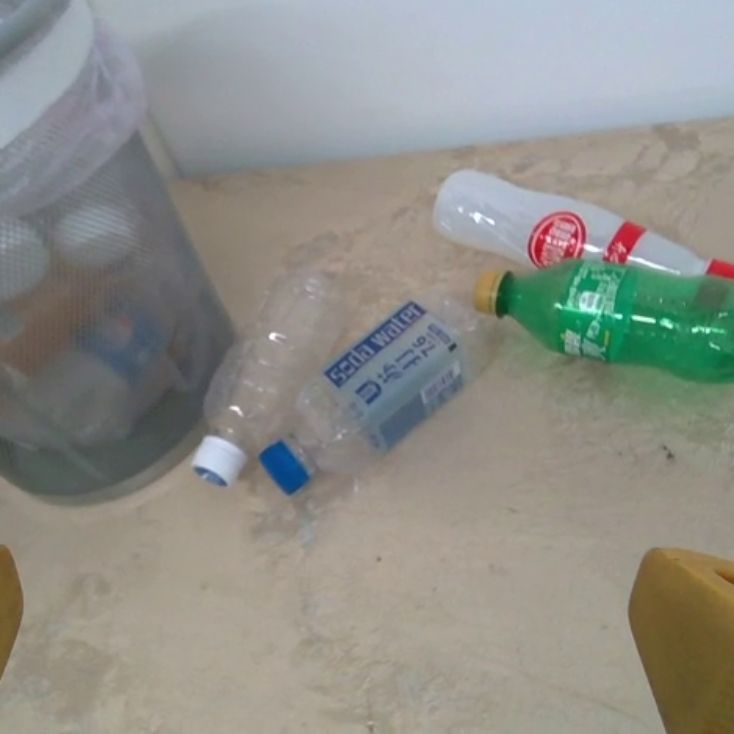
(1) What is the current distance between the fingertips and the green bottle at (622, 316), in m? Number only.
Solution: 0.317
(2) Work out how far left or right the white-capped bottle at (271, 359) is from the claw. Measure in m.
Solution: left: 0.037
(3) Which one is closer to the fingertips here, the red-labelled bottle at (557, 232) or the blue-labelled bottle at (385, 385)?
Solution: blue-labelled bottle
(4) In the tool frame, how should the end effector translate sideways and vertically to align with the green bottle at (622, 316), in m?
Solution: right: 0.170, down: 0.067
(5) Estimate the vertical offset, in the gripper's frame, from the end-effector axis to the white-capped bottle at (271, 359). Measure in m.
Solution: down: 0.116
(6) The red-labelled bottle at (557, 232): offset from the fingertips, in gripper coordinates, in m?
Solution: right: 0.157, down: 0.041, forward: 0.344
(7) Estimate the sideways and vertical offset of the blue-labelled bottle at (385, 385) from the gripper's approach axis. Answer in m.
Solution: right: 0.035, down: 0.110
